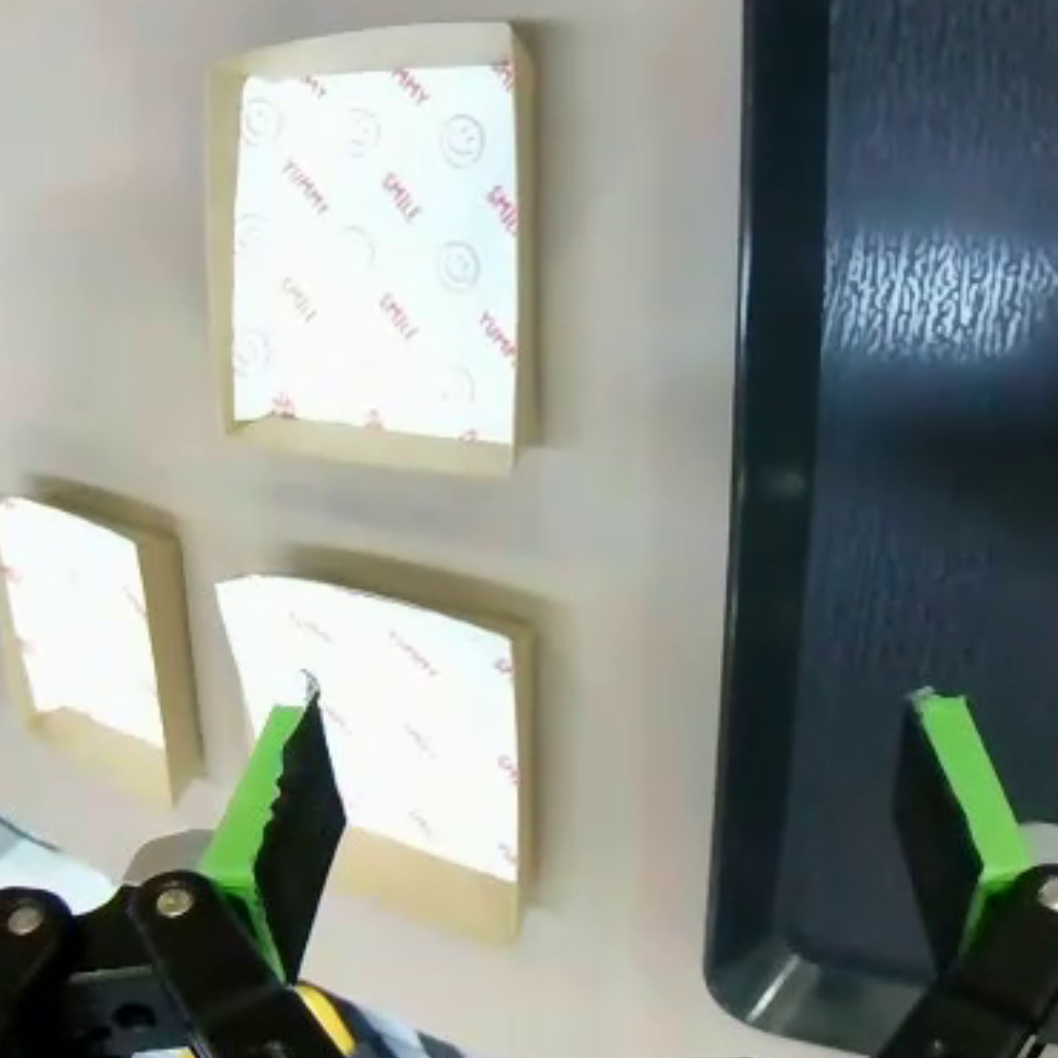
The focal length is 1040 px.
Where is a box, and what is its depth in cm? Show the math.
Pixel: (373, 155)
Endpoints: (371, 32), (371, 461)
Size in pixels = 461 - 32 = 429 px
Physical size ≈ 15.8 cm
Distance from the camera = focal length × physical size / size in pixels = 1040 × 15.8 / 429 = 38.3 cm
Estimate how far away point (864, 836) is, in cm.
33.0
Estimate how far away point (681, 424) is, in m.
0.333
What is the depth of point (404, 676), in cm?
39.9
